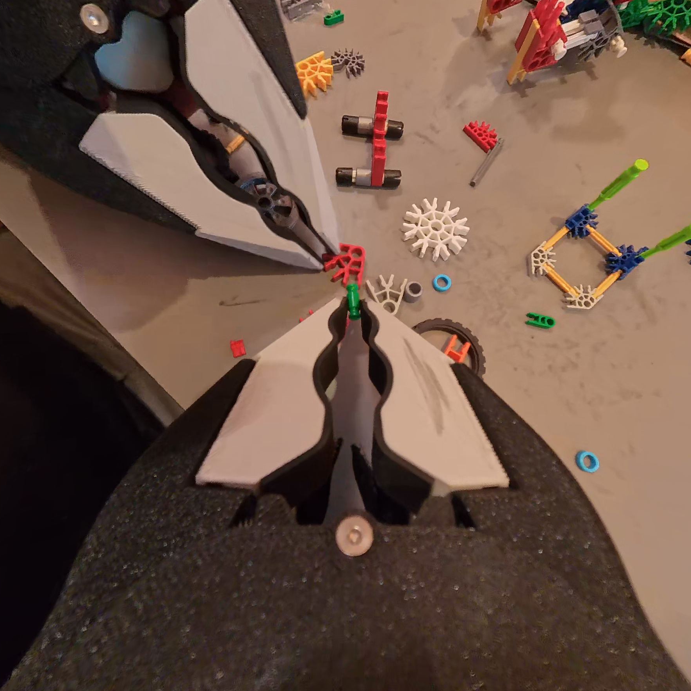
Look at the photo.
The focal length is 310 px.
Query: Kindly provide the distance between the spot at [155, 168] and the spot at [442, 195]. (in mm)
Result: The distance from the spot at [155, 168] to the spot at [442, 195] is 151 millimeters.
Query: Tell me how far into the scene the spot at [442, 195] sits, measured from the camera. (in mm)
Result: The camera is separated from the spot at [442, 195] by 187 millimeters.
Query: is the spot at [109, 121] nearer to camera compared to the spot at [136, 338]
Return a boolean.
Result: True
Query: Depth-wise, the spot at [82, 402] or the spot at [274, 230]: which comes first?
Result: Comparing the spot at [82, 402] with the spot at [274, 230], the nearer to the camera is the spot at [274, 230].
Query: Could you estimate how far the spot at [155, 168] is from the camera? (in mm)
Result: From where the picture was taken, the spot at [155, 168] is about 111 millimeters away.
Query: Determine whether the spot at [210, 207] is located at a distance greater than 80 millimeters from the camera. Return a boolean.
Result: True
